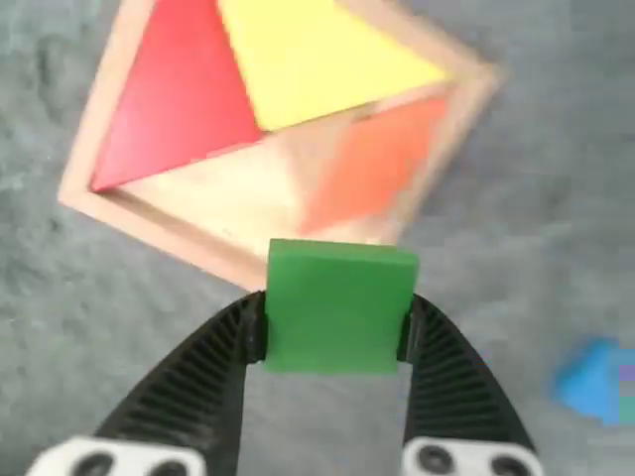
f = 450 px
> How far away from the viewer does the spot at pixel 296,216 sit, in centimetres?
approximately 18.7 cm
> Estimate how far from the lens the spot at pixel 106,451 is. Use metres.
approximately 0.073 m
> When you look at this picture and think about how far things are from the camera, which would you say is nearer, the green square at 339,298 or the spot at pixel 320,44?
the green square at 339,298
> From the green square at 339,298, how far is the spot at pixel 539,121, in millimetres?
approximately 115 mm
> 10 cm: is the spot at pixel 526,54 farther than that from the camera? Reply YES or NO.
YES
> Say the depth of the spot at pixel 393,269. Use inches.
approximately 4.7 in
